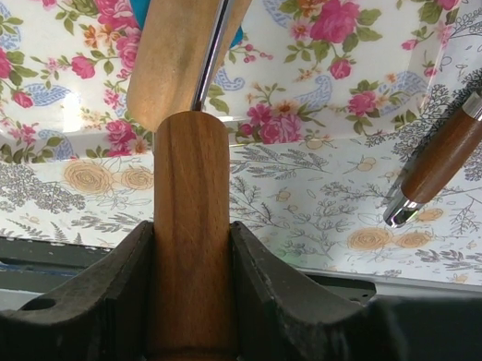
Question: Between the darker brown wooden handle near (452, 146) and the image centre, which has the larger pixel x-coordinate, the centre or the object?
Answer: the object

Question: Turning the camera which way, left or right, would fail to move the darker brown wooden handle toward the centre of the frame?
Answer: left

